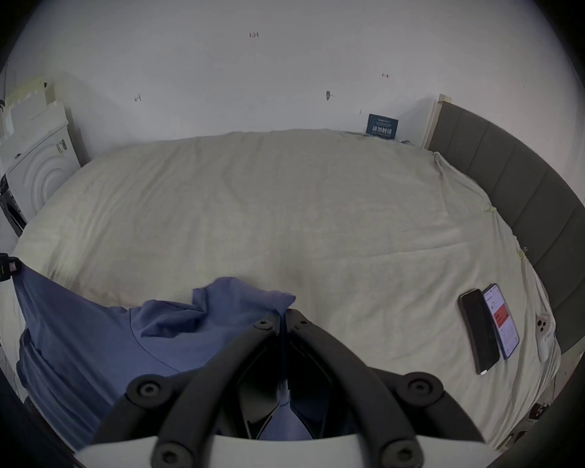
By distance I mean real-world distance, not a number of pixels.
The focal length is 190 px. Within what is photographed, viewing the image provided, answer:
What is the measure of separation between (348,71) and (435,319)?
0.958m

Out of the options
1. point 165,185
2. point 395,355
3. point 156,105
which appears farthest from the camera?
point 156,105

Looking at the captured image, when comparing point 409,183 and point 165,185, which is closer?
point 165,185

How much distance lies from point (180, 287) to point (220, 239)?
10.7 cm

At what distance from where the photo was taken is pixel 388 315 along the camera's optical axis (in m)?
0.237

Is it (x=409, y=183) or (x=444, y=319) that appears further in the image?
(x=409, y=183)

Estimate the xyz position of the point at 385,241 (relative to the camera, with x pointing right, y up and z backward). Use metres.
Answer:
(0.174, -0.014, -0.328)

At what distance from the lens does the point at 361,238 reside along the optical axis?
1.088ft

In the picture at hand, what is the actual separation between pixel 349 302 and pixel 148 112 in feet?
3.888

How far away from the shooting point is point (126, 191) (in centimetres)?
41.0

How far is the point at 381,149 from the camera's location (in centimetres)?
65.1

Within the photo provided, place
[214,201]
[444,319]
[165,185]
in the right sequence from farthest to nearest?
[165,185], [214,201], [444,319]

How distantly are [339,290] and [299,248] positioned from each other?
9.5 centimetres

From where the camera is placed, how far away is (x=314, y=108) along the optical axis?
0.764 meters

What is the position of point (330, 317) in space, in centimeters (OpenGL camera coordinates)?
(5.1, -11.1, -23.7)

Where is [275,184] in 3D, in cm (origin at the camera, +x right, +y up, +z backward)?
(-3.9, 11.6, -43.6)

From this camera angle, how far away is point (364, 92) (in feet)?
2.287

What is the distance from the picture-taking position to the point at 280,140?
2.156 feet

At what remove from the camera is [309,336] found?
75 mm

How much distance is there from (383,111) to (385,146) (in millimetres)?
270

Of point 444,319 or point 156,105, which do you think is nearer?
point 444,319

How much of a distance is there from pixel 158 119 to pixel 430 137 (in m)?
1.439

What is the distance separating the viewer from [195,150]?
1.973 ft
